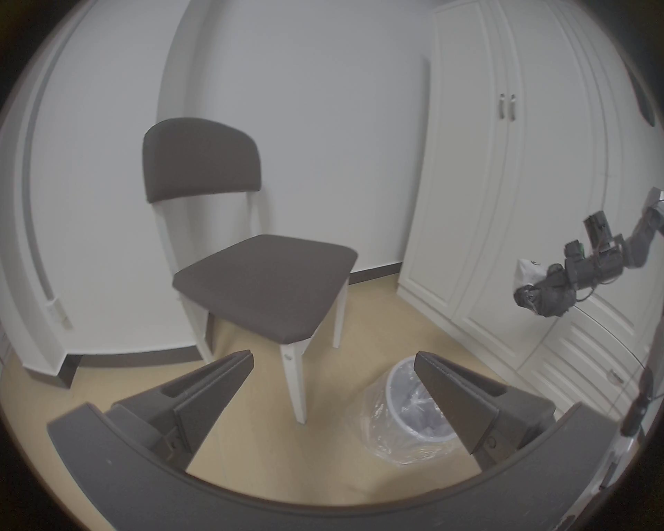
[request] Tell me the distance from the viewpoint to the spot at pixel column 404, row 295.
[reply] approx. 106.1 centimeters
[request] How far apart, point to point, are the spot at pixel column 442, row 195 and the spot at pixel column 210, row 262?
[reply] approx. 94.3 centimeters
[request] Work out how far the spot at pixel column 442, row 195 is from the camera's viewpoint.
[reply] approx. 72.5 centimeters
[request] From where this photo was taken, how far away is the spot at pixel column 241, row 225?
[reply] approx. 72.0 centimeters
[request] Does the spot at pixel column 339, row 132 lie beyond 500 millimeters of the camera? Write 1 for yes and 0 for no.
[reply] 1
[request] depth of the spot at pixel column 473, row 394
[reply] approx. 4.4 centimeters
